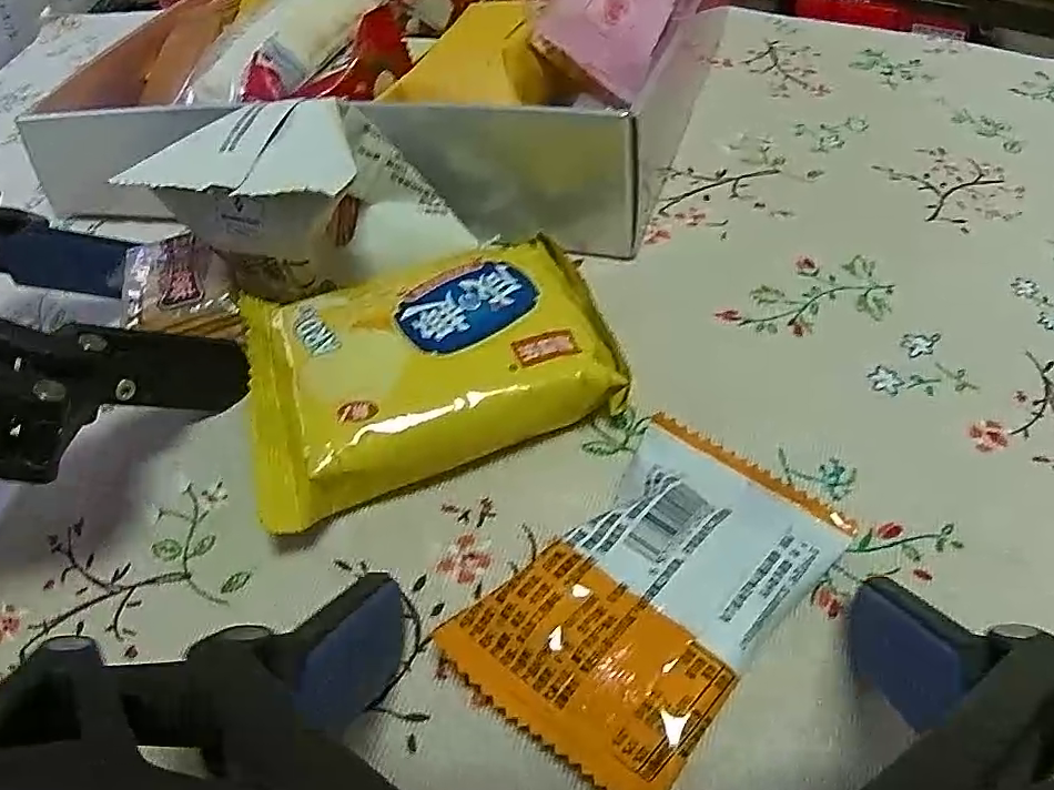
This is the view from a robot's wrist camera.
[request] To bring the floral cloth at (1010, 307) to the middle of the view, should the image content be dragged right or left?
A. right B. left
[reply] B
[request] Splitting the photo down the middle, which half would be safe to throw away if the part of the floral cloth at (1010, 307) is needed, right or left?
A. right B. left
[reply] B
